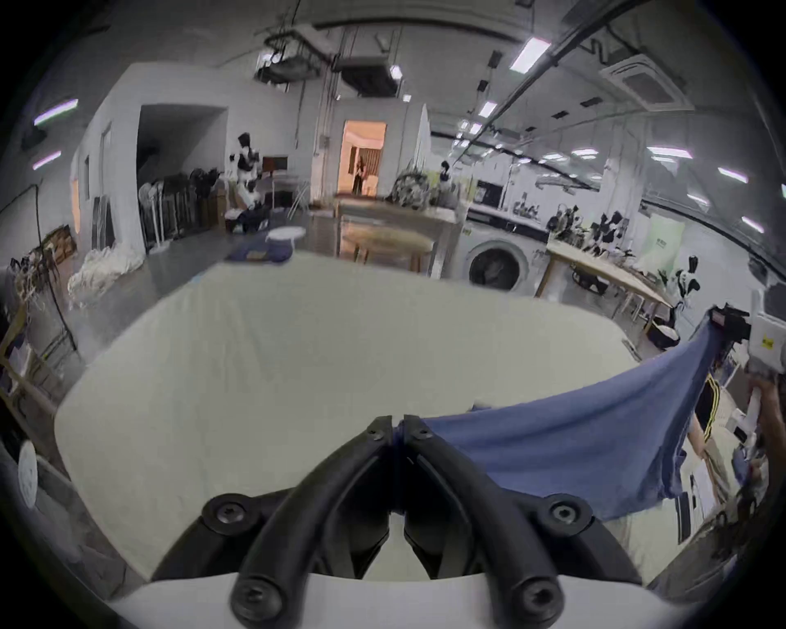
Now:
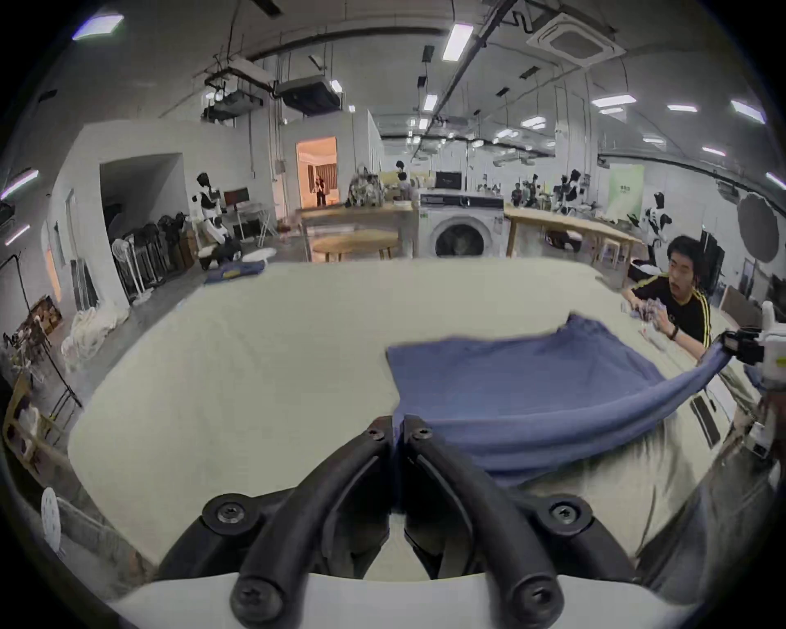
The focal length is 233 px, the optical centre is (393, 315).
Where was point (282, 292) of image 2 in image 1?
[307, 292]
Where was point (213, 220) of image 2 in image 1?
[246, 183]
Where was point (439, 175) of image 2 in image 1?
[479, 184]
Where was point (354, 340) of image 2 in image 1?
[382, 377]
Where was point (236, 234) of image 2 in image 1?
[266, 202]
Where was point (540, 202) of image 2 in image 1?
[574, 235]
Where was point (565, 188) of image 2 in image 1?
[603, 228]
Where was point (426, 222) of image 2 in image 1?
[467, 239]
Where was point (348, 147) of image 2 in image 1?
[396, 136]
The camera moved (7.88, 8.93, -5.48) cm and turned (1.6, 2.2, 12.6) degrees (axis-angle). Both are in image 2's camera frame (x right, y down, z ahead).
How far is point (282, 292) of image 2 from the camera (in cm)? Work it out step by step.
Same point in image 1: (307, 292)
Lens distortion: too large to triangulate
Depth by eye: about 73.7 cm
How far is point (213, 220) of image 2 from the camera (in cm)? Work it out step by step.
Same point in image 1: (246, 183)
Lens distortion: too large to triangulate
Depth by eye: about 268.8 cm
